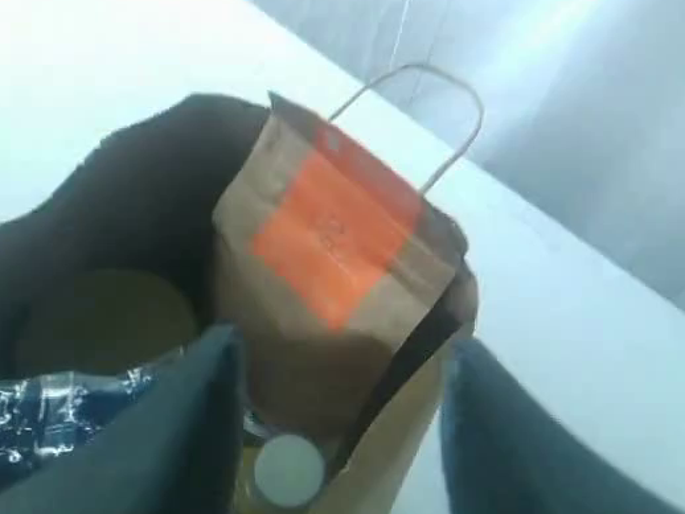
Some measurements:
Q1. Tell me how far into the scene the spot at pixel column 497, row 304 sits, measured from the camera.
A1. 61.8 centimetres

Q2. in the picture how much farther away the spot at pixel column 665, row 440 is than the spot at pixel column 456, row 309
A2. 26.9 centimetres

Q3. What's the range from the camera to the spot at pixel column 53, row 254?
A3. 33.5 centimetres

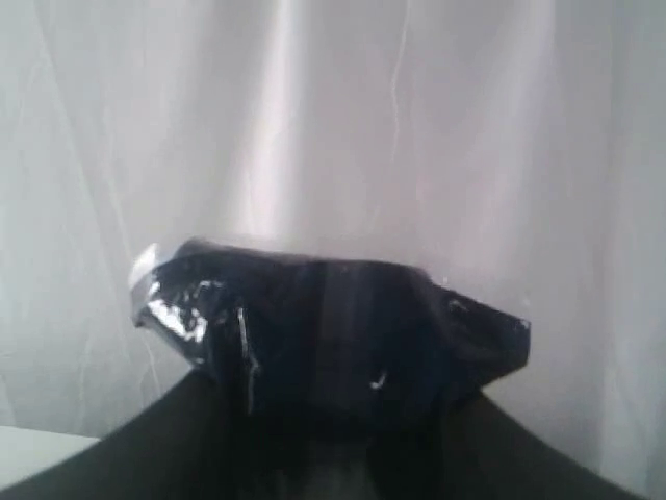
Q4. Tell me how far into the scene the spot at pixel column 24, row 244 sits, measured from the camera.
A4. 70.9 centimetres

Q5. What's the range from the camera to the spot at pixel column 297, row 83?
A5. 56.3 centimetres

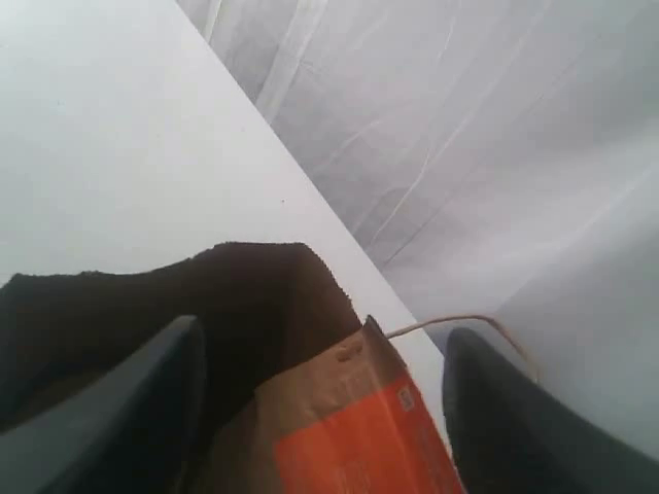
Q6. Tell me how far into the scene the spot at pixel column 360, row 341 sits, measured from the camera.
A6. 23.9 centimetres

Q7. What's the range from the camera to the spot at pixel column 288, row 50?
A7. 82.0 centimetres

